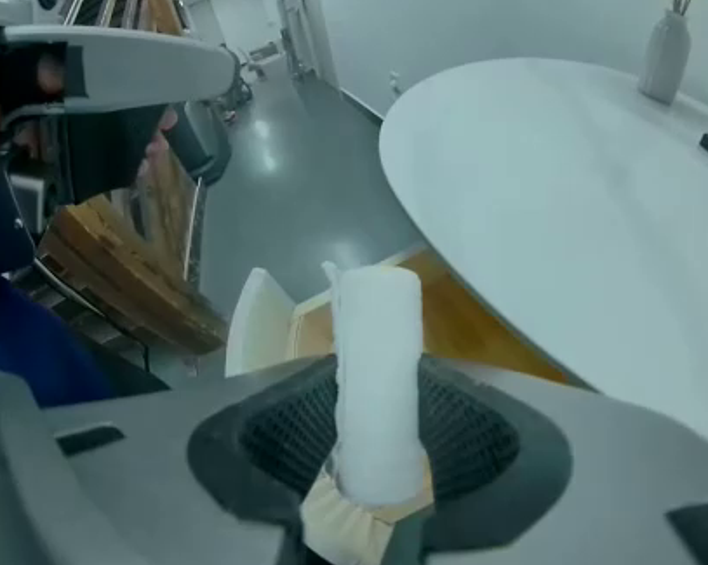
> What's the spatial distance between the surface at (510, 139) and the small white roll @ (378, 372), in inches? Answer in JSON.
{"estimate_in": 8.2}
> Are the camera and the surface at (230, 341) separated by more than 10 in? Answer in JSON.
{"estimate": false}
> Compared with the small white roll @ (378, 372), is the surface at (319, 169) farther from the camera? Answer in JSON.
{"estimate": true}
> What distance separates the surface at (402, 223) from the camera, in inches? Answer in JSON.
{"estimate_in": 45.7}
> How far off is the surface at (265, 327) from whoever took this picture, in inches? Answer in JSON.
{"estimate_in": 9.5}
